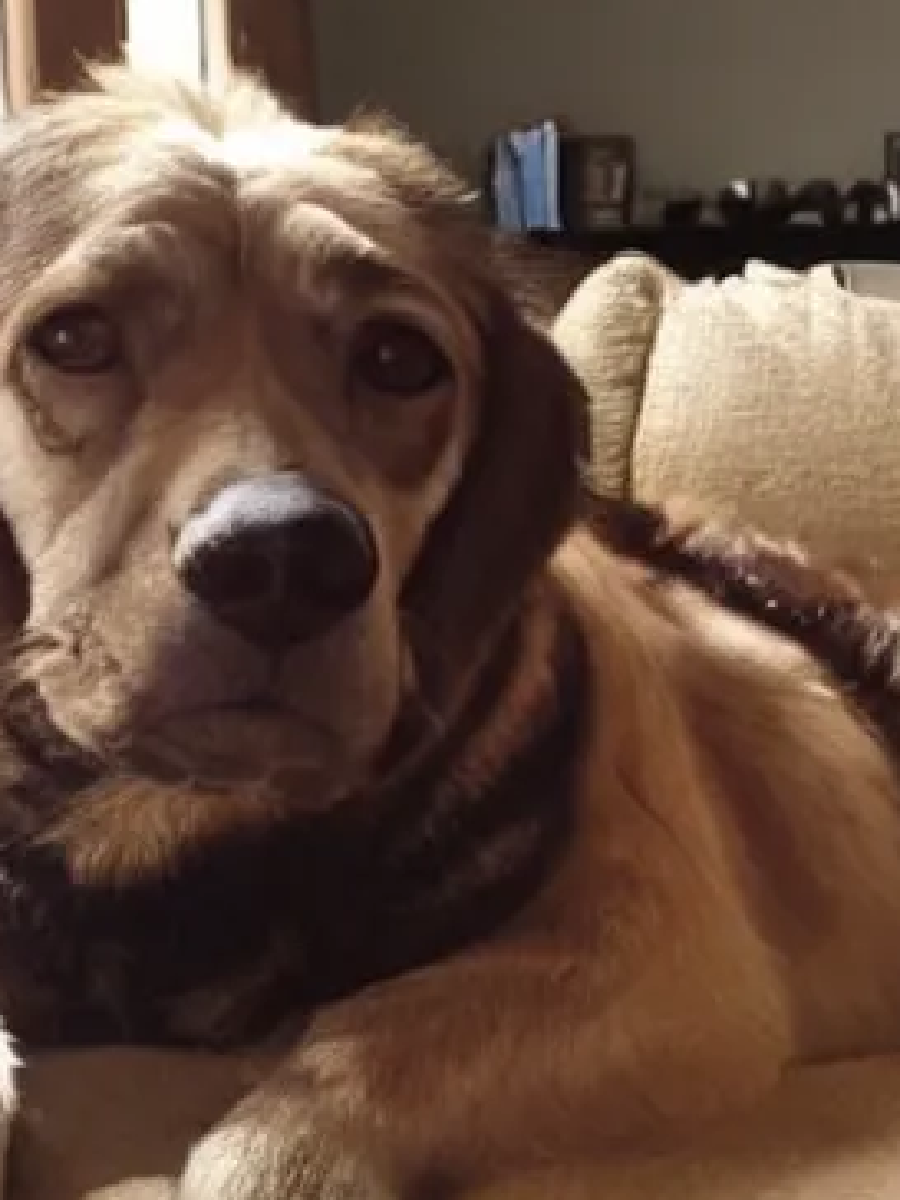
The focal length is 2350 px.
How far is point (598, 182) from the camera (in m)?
5.676
